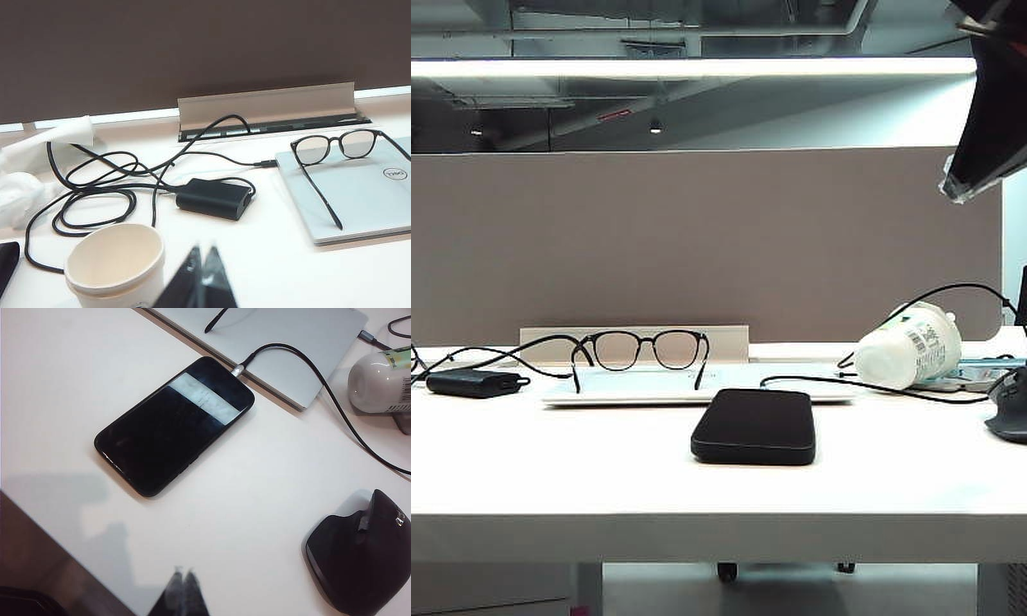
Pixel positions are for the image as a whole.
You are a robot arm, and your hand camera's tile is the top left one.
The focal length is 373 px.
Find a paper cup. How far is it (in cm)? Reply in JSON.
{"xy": [115, 269], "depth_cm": 31.3}
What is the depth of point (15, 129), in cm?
81.2
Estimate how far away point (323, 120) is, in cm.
76.4
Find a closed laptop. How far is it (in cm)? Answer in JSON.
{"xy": [390, 188], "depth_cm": 49.5}
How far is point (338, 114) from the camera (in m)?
0.789
